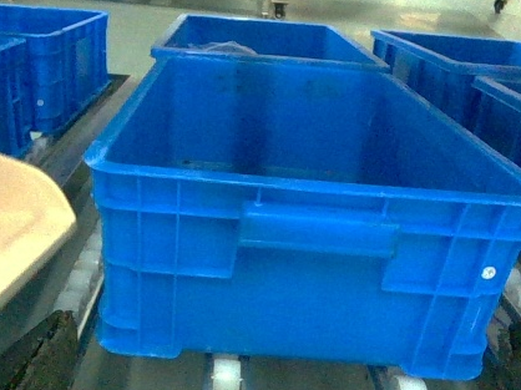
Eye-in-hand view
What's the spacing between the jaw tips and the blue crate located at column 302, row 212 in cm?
21.1
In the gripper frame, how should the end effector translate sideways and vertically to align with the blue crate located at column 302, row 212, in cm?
4.0 to the right / 9.3 down
